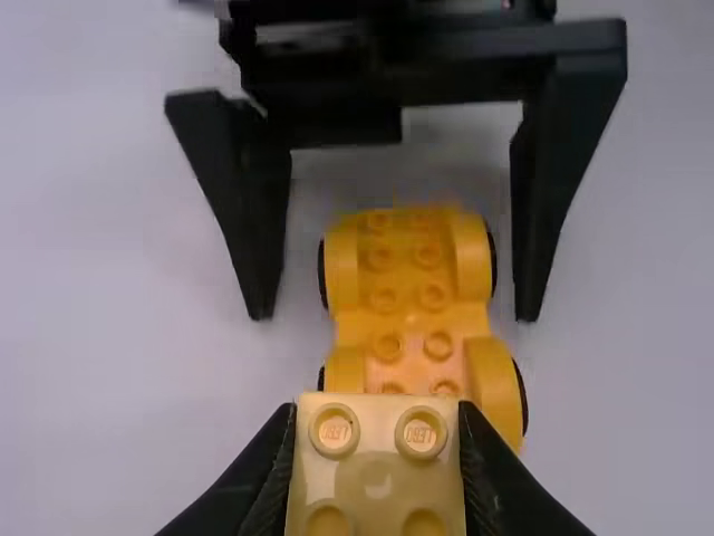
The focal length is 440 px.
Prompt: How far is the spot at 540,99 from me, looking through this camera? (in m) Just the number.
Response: 0.124

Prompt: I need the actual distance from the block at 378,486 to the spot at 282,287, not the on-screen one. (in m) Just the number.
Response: 0.109

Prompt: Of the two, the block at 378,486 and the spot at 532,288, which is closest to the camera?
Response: block at 378,486

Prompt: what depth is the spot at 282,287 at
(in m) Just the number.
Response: 0.177

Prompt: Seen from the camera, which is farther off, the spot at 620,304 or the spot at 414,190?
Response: spot at 414,190

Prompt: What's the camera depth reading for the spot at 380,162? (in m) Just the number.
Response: 0.205

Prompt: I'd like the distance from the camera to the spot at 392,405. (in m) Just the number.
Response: 0.086

